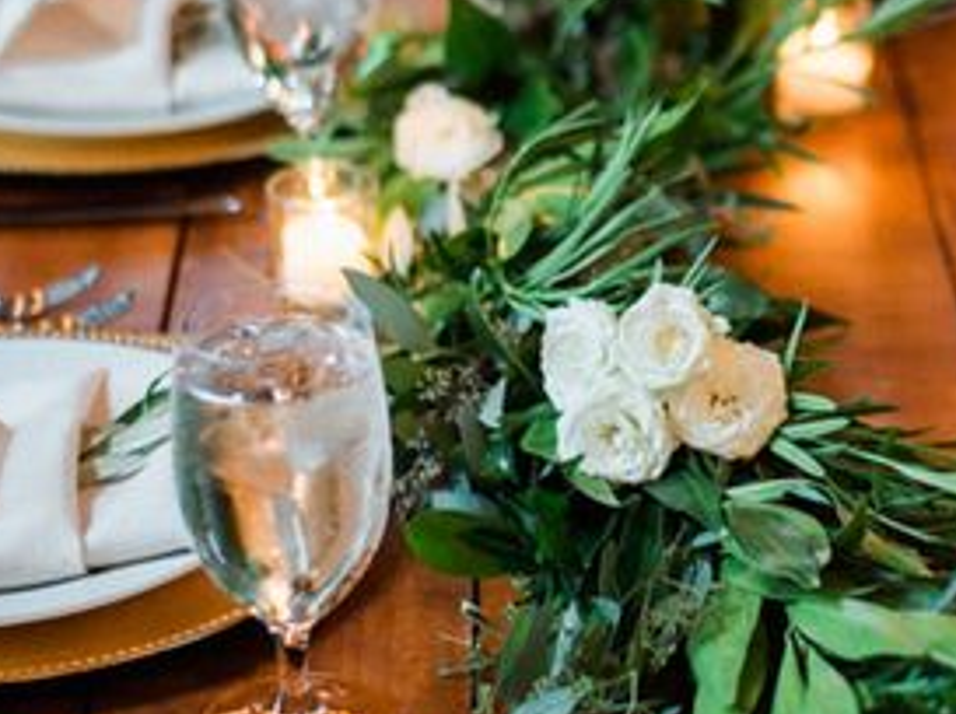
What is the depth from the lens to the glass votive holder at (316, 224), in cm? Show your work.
Opposite edges: (322, 154), (322, 311)
Actual span parallel to the image plane ~ 8.0 cm
Span in the image = 311 - 154 = 157 px
Focal length ~ 3120 px
Depth = focal length * actual span / span in the image = 3120 * 8.0 / 157 = 159.0 cm
